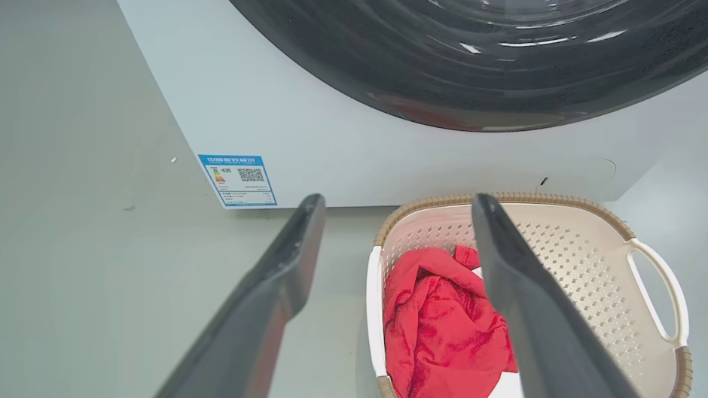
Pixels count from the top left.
how far away is the point at 487,51 from the camera in this shot
Measure in mm. Tell me briefly.
Looks like 298 mm.

Does the gap between the lens and the point at 255,71 exceed 600 mm? (yes/no)
no

So is the point at 47,287 further from the camera than 230 mm, would you say? (yes/no)
yes

